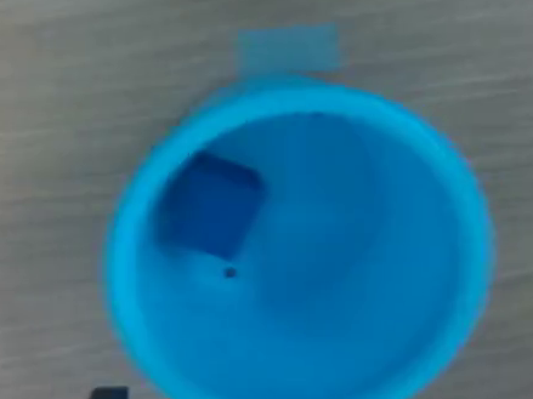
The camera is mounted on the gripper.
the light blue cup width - 103 millimetres
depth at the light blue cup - 247 millimetres
